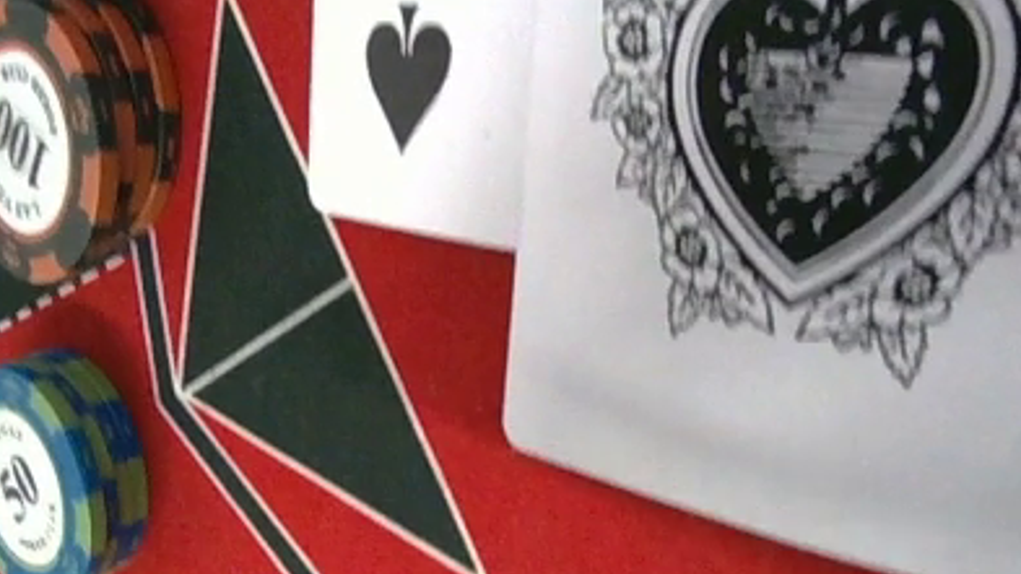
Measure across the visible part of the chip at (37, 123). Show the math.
Real size ≈ 3.9 cm
Opposite edges: (35, 281), (40, 3)
Size in the image = √((40 - 35)² + (281 - 3)²) = 278 px
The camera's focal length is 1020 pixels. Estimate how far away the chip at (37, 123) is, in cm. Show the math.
Depth = focal length × real size / size in the image = 1020 × 3.9 / 278 = 14.3 cm
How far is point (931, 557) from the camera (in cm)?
8.8
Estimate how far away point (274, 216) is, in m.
0.133
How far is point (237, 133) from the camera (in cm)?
13.5
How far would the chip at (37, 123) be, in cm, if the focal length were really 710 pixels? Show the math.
Depth = focal length × real size / size in the image = 710 × 3.9 / 278 = 10.0 cm
